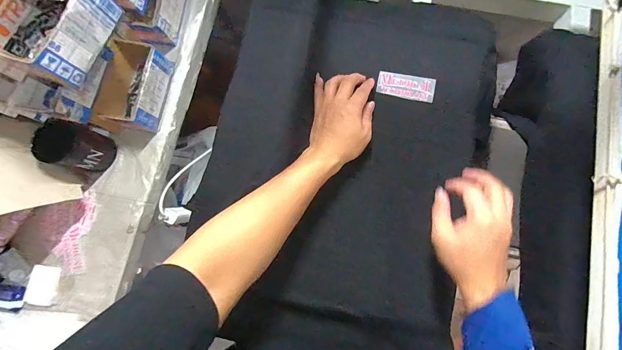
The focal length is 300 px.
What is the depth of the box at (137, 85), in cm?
59.5
